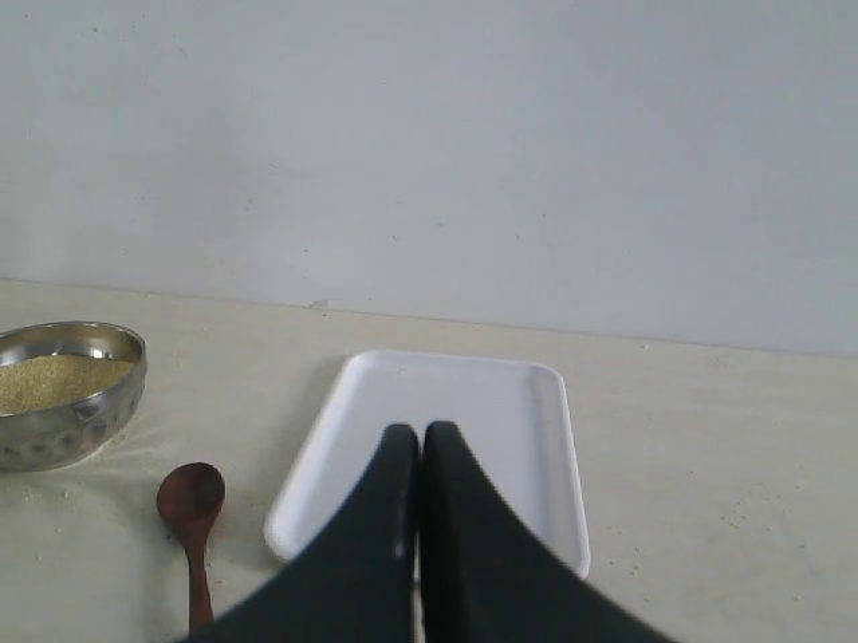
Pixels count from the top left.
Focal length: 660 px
gripper line-up move for the spoon at x=192, y=494	left 146mm, then down 199mm
finger-to-handle at x=197, y=599 gap	299mm
the metal bowl at x=46, y=438 offset from gripper (L/R)	left 241mm
fingertip-to-tray at x=507, y=407 distance	441mm
remaining stroke from fingertips to the metal bowl at x=46, y=438	271mm
gripper approach offset of the spoon at x=192, y=494	255mm
